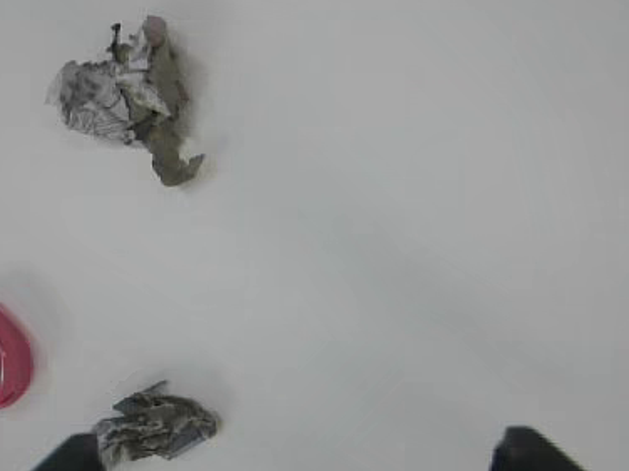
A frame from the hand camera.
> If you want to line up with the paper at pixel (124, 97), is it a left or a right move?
Relative to my fingers, the paper at pixel (124, 97) is on my left.
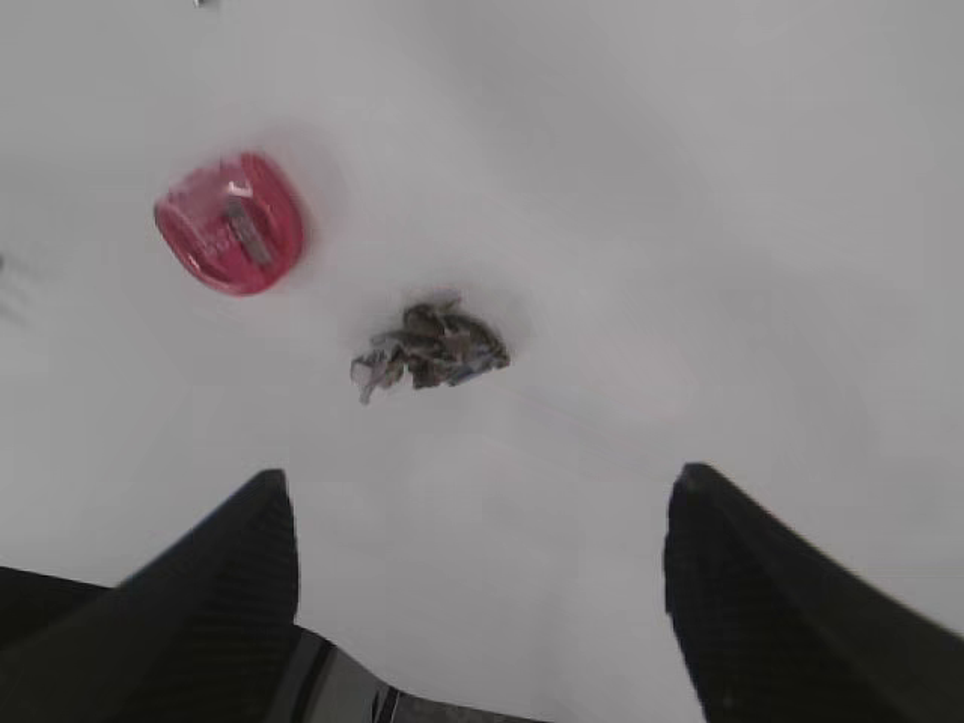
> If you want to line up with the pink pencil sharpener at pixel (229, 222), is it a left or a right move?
Relative to my fingers, the pink pencil sharpener at pixel (229, 222) is on my left.
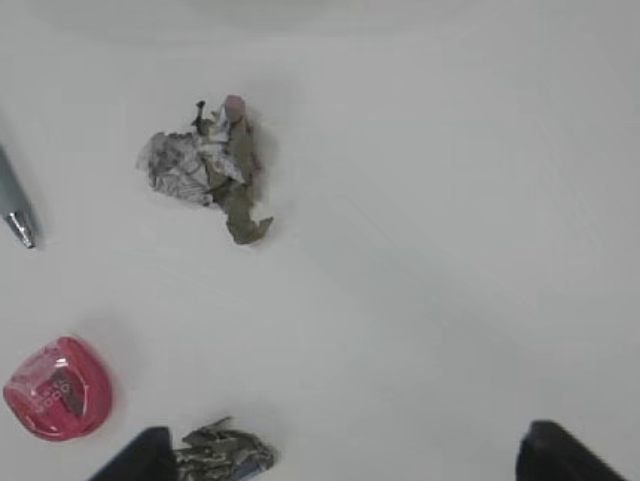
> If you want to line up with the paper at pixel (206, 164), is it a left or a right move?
Relative to my fingers, the paper at pixel (206, 164) is on my left.
